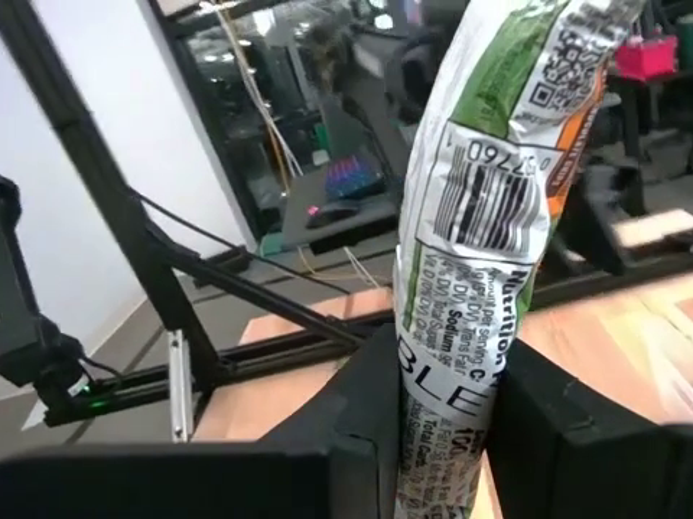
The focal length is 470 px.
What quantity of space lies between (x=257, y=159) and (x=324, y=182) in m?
2.604

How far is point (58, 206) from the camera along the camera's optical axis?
2.919m

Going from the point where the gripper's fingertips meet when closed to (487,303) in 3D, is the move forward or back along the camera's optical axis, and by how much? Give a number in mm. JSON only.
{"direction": "back", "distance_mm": 32}

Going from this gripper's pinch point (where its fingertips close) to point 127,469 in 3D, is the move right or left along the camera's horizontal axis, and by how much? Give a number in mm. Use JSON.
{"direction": "left", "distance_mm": 38}

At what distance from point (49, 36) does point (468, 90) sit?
629 millimetres

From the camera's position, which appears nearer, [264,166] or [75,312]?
[75,312]

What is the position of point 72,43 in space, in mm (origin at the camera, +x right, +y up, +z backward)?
(-1600, 1271, -2917)

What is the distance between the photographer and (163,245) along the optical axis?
2.049ft

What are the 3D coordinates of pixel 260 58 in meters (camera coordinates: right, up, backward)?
(-0.625, 1.488, -3.538)

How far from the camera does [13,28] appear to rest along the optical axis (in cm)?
52.9

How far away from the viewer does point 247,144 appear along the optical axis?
3747 millimetres

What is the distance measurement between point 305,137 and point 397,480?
378.1cm

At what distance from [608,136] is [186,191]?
2959mm

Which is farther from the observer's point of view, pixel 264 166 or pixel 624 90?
pixel 264 166

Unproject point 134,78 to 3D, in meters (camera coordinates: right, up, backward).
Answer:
(-1.387, 1.197, -3.238)

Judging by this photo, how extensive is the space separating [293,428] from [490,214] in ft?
0.140

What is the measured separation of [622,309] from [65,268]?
3.113m

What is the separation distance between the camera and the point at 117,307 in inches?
127.76

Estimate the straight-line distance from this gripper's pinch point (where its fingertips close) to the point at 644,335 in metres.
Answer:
0.512

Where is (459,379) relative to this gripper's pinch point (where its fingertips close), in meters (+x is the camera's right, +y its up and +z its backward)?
(-0.002, -0.002, 0.028)

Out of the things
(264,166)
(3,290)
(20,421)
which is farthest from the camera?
(264,166)

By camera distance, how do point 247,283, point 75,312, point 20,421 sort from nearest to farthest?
point 247,283 < point 20,421 < point 75,312

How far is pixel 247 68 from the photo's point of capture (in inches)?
138.92

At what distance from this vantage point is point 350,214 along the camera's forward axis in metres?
1.035

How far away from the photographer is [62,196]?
2937mm

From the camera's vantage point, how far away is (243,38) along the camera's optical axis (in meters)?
3.487

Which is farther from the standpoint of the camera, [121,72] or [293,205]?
[121,72]
